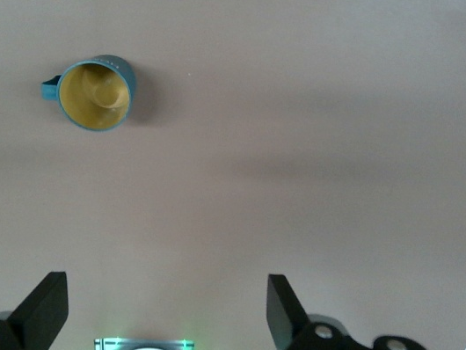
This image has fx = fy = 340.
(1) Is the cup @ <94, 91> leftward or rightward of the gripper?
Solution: Left
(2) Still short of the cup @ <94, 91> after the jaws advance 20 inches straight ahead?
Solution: No
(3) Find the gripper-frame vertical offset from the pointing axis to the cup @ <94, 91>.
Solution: 4.6 inches up
